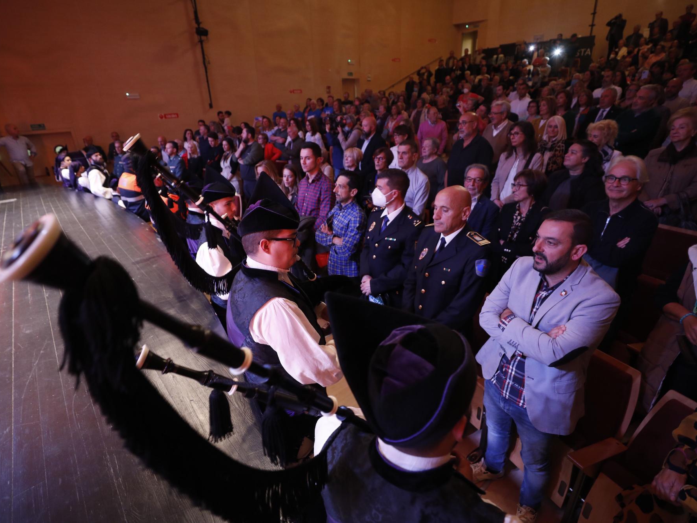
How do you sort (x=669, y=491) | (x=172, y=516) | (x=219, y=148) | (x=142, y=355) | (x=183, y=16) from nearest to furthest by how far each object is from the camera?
(x=142, y=355) < (x=669, y=491) < (x=172, y=516) < (x=219, y=148) < (x=183, y=16)

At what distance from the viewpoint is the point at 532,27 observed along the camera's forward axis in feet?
56.2

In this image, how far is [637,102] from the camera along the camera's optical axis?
15.4 feet

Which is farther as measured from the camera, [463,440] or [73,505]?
[463,440]

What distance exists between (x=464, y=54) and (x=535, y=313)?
73.7ft

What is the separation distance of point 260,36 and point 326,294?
639 inches

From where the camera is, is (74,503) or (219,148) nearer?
(74,503)

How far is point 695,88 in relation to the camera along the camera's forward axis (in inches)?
236

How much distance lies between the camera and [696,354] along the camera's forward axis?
1956 millimetres

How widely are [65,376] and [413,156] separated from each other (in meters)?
3.82

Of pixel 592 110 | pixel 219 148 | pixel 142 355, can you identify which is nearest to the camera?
pixel 142 355

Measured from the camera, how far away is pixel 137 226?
20.7ft

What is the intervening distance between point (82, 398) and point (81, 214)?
6160mm

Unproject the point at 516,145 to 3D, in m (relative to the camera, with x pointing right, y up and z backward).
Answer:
(1.87, 1.30, -4.04)

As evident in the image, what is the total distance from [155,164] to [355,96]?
1730 centimetres

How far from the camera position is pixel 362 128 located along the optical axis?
6.43m

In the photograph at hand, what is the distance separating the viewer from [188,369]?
871mm

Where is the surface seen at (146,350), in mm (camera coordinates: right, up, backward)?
(-461, -202, -792)

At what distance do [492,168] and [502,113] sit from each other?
0.75m

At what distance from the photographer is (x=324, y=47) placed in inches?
619

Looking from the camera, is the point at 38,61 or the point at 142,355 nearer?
the point at 142,355

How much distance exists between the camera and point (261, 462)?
2.03 m

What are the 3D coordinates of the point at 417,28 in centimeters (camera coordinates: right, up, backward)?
(365, 1236, -1903)
